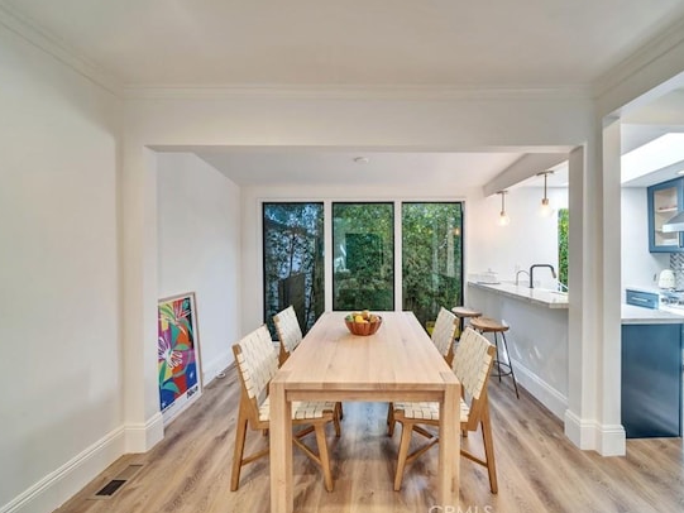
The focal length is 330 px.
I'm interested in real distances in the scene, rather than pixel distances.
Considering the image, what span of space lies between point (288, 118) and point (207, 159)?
1688 mm

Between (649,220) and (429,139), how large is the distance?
425 centimetres

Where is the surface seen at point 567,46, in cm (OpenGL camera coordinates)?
(122, 114, -171)

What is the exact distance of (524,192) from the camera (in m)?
4.63

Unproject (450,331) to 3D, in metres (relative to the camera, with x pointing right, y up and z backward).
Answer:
(0.83, -0.57, -2.47)

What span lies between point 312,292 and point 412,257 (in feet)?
5.01

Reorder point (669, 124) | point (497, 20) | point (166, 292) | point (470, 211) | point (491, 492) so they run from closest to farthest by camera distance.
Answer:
point (497, 20), point (491, 492), point (669, 124), point (166, 292), point (470, 211)

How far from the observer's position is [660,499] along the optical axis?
169 centimetres

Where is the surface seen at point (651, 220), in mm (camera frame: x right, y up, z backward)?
(4294, 499, -4297)

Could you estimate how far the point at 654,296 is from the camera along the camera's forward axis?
390 cm

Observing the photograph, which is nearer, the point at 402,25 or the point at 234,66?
the point at 402,25

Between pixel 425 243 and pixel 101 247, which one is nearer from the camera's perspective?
pixel 101 247

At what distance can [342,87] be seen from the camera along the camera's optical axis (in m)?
2.24

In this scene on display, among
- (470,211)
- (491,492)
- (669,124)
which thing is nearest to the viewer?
(491,492)

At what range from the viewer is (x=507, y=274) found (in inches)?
183

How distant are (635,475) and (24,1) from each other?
4.02m

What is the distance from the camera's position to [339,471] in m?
2.03

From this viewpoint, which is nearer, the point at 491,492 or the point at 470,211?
the point at 491,492

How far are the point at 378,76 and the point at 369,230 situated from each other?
2805mm

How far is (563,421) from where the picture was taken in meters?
2.52

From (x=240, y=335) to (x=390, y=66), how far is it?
3961 mm

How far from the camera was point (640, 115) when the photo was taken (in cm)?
216

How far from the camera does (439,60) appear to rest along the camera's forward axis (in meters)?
1.88
